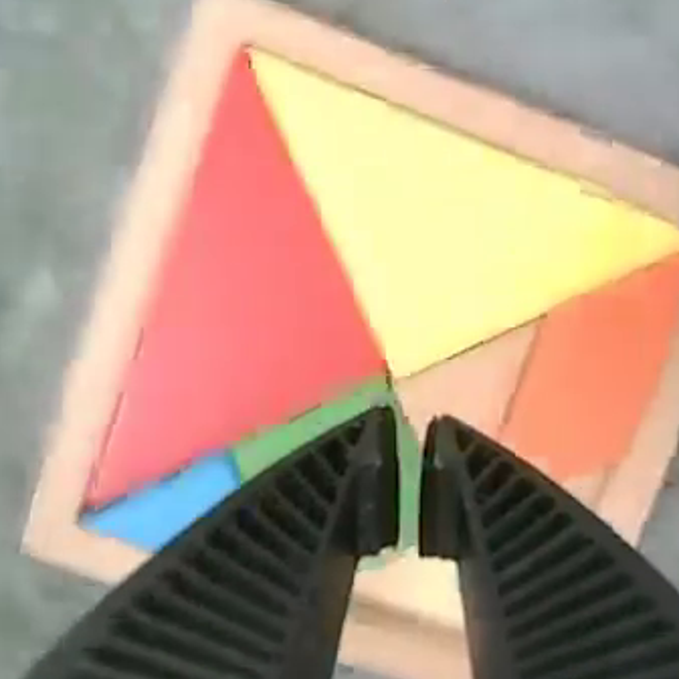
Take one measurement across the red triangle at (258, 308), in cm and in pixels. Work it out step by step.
Actual size ~ 4.6 cm
Edge pixels: (158, 275), (378, 349)
Size in pixels = sqrt((378 - 158)**2 + (349 - 275)**2) = 232 px
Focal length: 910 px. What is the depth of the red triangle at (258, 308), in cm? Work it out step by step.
Distance from the camera = focal length * actual size / size in pixels = 910 * 4.6 / 232 = 18.0 cm
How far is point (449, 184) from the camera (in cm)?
18.2
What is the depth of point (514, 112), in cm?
18.2
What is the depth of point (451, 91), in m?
0.181
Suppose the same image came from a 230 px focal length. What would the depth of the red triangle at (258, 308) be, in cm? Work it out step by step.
Distance from the camera = focal length * actual size / size in pixels = 230 * 4.6 / 232 = 4.6 cm
